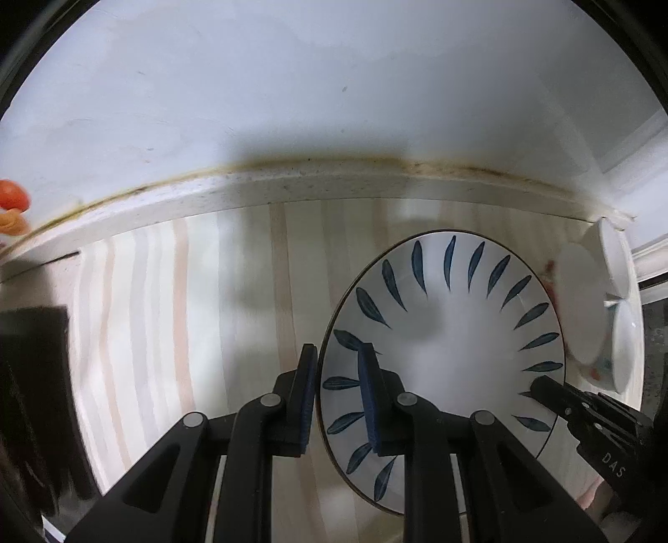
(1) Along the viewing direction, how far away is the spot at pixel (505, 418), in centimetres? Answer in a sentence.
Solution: The spot at pixel (505, 418) lies at roughly 13.7cm from the camera.
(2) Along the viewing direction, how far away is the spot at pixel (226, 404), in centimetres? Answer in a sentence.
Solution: The estimated depth of the spot at pixel (226, 404) from the camera is 16.3cm.
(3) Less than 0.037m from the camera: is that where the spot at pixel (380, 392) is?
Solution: no
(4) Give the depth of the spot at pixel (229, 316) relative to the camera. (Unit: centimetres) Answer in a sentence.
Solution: From where the picture was taken, the spot at pixel (229, 316) is about 18.0cm away.
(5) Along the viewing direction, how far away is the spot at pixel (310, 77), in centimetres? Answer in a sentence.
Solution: From the viewpoint of this photo, the spot at pixel (310, 77) is 11.5cm away.
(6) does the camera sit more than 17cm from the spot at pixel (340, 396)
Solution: no
